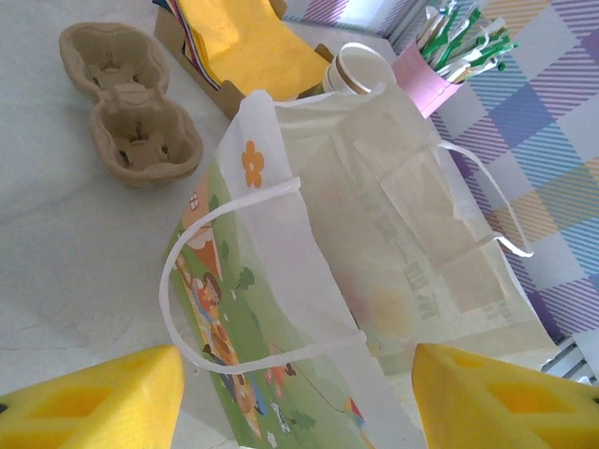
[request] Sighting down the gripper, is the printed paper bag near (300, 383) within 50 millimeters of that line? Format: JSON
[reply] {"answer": false}
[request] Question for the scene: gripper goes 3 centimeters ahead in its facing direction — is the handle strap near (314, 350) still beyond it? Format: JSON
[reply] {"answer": true}
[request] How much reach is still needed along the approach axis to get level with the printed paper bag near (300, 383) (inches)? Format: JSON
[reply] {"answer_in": 3.3}
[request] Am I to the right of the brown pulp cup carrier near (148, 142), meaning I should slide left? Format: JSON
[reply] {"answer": true}
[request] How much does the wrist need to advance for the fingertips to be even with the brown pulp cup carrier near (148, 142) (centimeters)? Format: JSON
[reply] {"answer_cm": 36.3}
